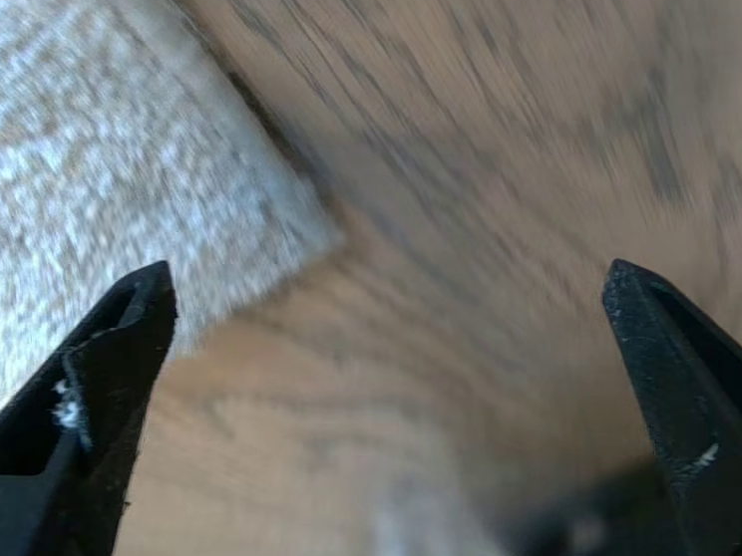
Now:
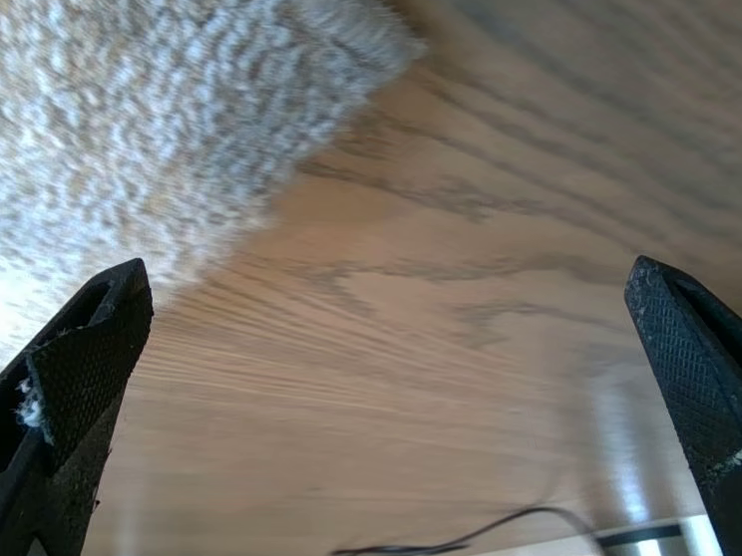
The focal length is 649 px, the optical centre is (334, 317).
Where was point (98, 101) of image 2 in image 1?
[107, 244]
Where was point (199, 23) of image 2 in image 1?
[204, 202]
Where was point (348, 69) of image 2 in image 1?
[293, 246]
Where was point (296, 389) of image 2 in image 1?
[139, 507]
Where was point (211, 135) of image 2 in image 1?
[184, 280]
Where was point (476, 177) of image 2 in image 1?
[349, 330]
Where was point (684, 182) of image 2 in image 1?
[489, 349]
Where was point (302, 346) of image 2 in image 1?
[162, 463]
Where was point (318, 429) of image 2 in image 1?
[143, 553]
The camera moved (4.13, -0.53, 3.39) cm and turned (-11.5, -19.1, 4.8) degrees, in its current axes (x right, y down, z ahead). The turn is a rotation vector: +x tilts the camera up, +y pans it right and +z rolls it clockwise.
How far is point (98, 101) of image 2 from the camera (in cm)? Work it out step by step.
In image 1: (107, 244)
Lens distortion: small
With the camera's turn undone = (107, 244) rotated by (11.5, 19.1, -4.8) degrees = (318, 125)
Shift in x = 318 - 98 = 220 px
Pixels from centre = 318 - 334 = -16 px
Depth = (focal length · move right - pixels from centre · move ahead) / shift = (649 · 4.13 - (-16) · 3.39) / 220 = (2680.37 - (-54.24)) / 220 = 2734.61 / 220 = 12.4 cm
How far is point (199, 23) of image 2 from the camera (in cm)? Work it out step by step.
In image 1: (204, 202)
Lens distortion: small
With the camera's turn undone = (204, 202) rotated by (11.5, 19.1, -4.8) degrees = (407, 65)
Shift in x = 407 - 199 = 208 px
Pixels from centre = 407 - 334 = 73 px
Depth = (focal length · move right - pixels from centre · move ahead) / shift = (649 · 4.13 - 73 · 3.39) / 208 = (2680.37 - 247.47) / 208 = 2432.9 / 208 = 11.7 cm
